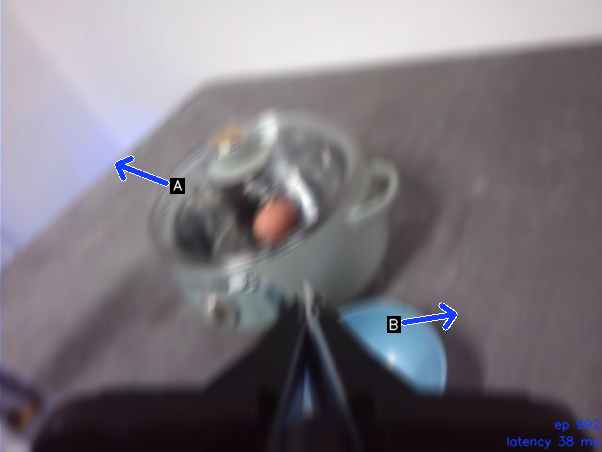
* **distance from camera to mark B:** 416 millimeters
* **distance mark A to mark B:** 800 millimeters
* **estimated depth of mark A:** 938 millimeters
